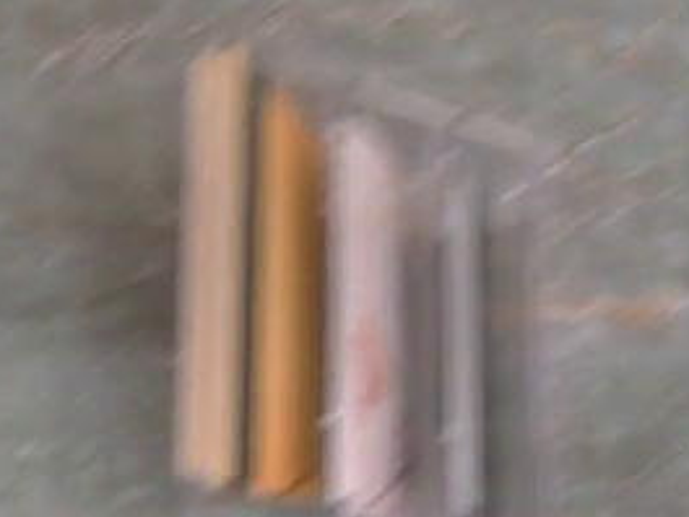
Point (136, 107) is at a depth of 28 cm.
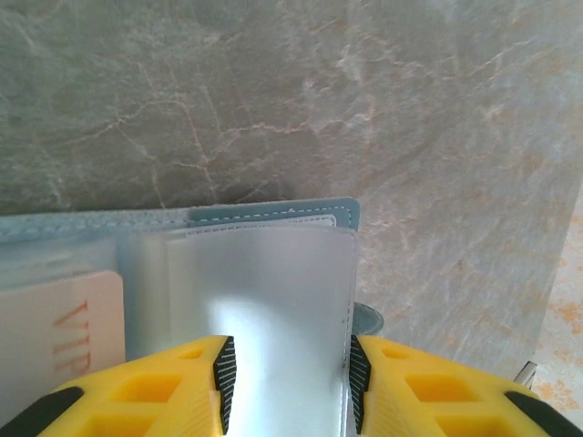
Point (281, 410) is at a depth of 11 cm.
